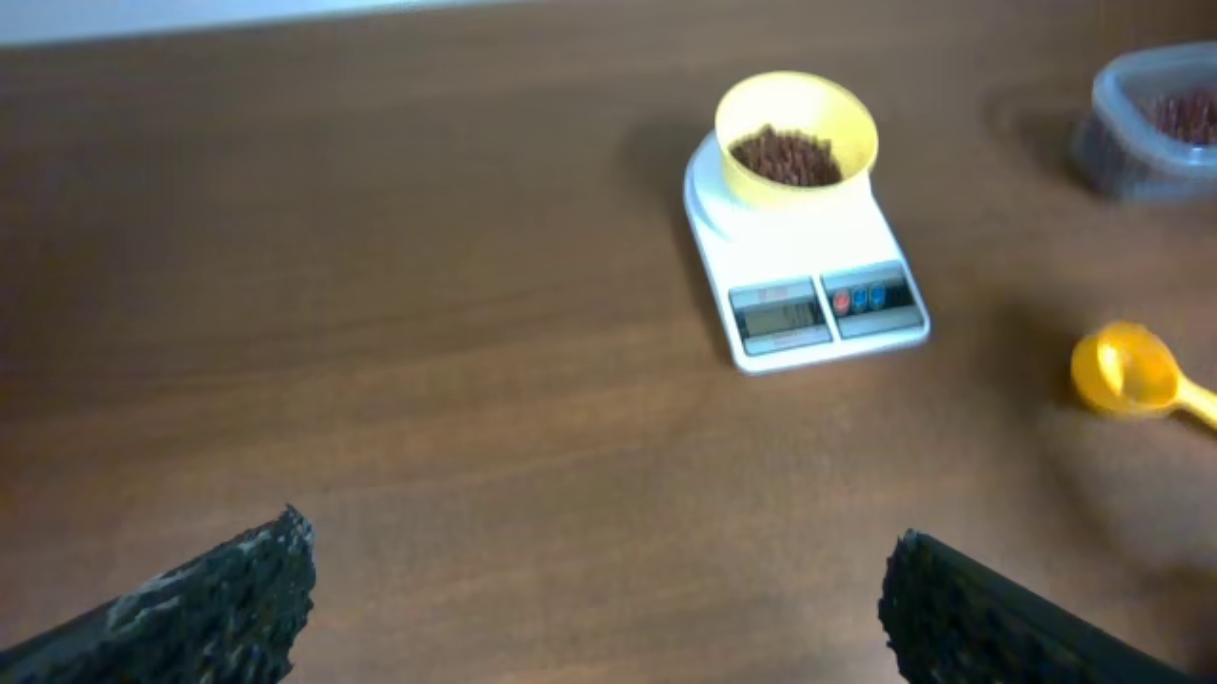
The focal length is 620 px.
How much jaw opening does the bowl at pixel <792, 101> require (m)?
0.117 meters.

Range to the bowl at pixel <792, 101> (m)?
0.489 meters.

